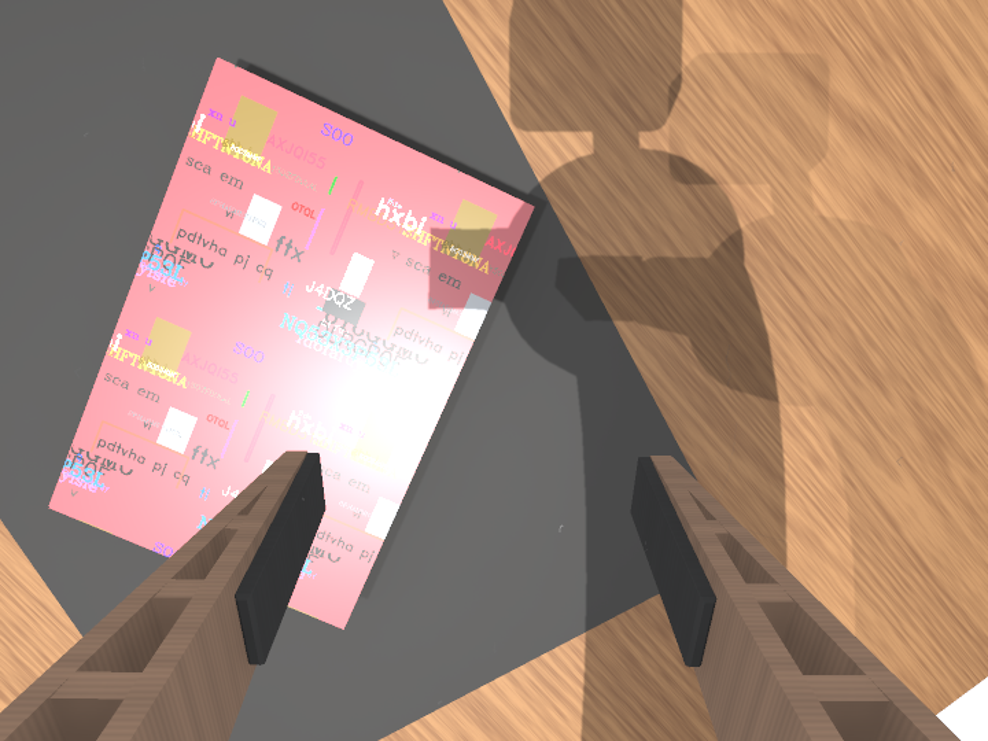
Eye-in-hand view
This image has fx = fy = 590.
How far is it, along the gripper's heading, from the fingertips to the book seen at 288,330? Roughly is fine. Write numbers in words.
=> Sixteen centimetres.
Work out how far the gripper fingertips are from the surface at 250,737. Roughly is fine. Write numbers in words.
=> Thirty centimetres.
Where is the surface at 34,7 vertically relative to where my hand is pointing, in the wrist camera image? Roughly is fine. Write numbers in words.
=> Ten centimetres up.
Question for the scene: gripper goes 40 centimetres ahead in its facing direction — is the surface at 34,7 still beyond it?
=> No.
